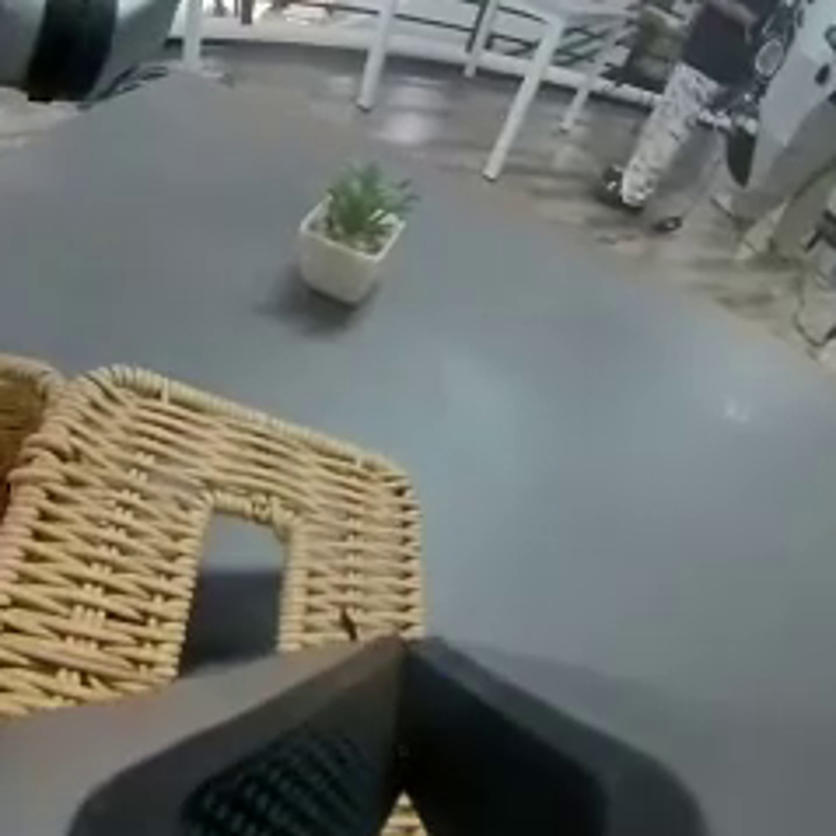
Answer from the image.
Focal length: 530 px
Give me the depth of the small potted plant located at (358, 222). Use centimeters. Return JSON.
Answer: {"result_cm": 30.4}
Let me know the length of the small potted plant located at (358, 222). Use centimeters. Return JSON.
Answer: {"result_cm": 8.3}
